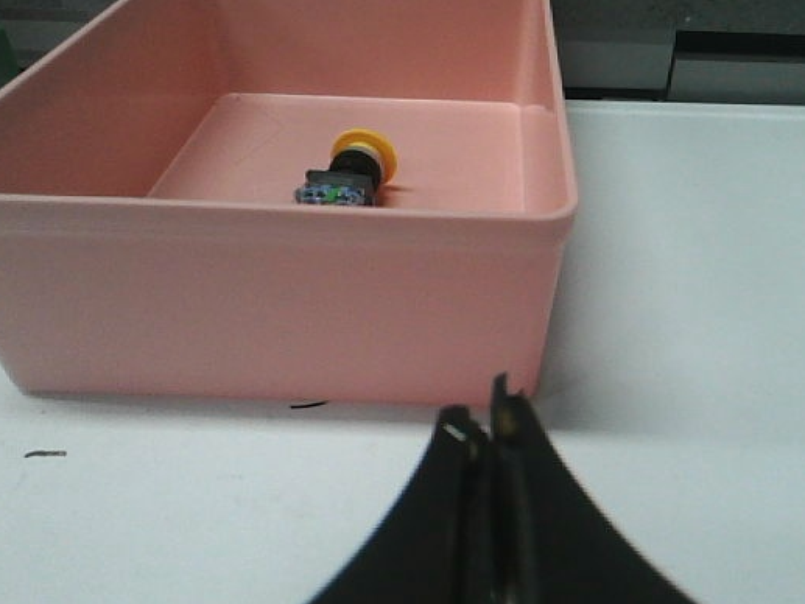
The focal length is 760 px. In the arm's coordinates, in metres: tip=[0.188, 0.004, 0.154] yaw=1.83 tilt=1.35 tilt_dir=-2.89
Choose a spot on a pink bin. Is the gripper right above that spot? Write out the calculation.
Pink bin: pixel (274, 294)
Spot straight below the gripper: below the picture
Gap right in the picture ≈ -0.076 m
Gap up in the picture ≈ 0.144 m
Picture right, in the arm's axes = (cos(yaw), sin(yaw)) = (cos(1.83), sin(1.83)) = (-0.256, 0.967)
Picture up, in the arm's axes = (-sin(yaw), cos(yaw)) = (-0.967, -0.256)
Move = gap right × picture right + gap up × picture up = -0.076 × (-0.256, 0.967) + 0.144 × (-0.967, -0.256) = (-0.120, -0.110) m
Target = tip + move = (0.188, 0.004) + (-0.120, -0.110) = (0.068, -0.106) m
Distance to move = √((-0.120)² + (-0.110)²) = 0.163 m
Lined up (within 0.02 m)? 0.163 ≥ 0.02, so no
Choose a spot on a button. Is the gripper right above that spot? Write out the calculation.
Button: pixel (348, 173)
Spot straight below the gripper: below the picture
Gap right in the picture ≈ -0.070 m
Gap up in the picture ≈ 0.281 m
Picture right, in the arm's axes = (cos(yaw), sin(yaw)) = (cos(1.83), sin(1.83)) = (-0.256, 0.967)
Picture up, in the arm's axes = (-sin(yaw), cos(yaw)) = (-0.967, -0.256)
Move = gap right × picture right + gap up × picture up = -0.070 × (-0.256, 0.967) + 0.281 × (-0.967, -0.256) = (-0.254, -0.140) m
Target = tip + move = (0.188, 0.004) + (-0.254, -0.140) = (-0.066, -0.136) m
Distance to move = √((-0.254)² + (-0.140)²) = 0.290 m
Lined up (within 0.02 m)? 0.290 ≥ 0.02, so no
